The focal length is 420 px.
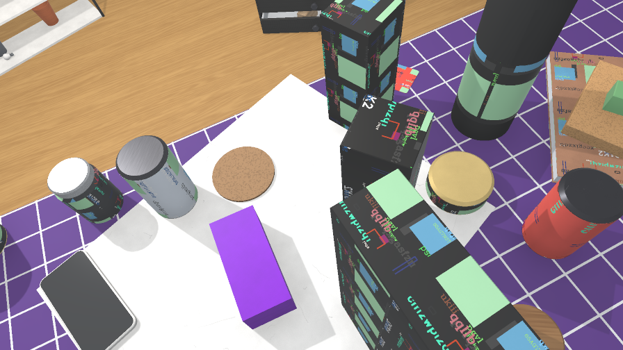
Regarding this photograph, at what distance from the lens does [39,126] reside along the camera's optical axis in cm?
178.5

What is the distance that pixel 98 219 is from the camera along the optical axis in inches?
23.35

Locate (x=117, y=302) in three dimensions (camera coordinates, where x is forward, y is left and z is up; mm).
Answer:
(541, 251, -165)

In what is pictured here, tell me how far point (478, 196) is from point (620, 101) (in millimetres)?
236

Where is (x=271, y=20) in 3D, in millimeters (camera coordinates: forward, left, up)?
(1863, 178, 691)

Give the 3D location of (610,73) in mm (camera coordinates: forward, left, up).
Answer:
(614, -441, 149)

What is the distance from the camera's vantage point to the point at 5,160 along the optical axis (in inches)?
67.30

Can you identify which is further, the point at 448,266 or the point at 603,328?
the point at 603,328

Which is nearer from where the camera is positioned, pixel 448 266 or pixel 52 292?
pixel 448 266

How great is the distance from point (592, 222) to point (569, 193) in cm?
3.5

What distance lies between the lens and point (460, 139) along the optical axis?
627mm

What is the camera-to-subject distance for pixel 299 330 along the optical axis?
511 millimetres

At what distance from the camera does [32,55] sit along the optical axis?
78.84 inches

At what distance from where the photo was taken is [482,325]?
23.2 centimetres

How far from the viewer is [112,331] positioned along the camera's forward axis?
0.523 m

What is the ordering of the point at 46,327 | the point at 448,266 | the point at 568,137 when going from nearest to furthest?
the point at 448,266
the point at 46,327
the point at 568,137

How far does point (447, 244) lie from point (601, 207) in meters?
0.274

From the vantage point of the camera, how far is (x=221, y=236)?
52.4 centimetres

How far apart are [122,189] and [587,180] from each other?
61.3 cm

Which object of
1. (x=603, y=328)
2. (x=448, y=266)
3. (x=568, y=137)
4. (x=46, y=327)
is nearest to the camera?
(x=448, y=266)

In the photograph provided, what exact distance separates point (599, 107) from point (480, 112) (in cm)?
17.3

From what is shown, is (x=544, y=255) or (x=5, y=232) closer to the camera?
(x=544, y=255)

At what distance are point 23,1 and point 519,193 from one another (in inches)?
87.49
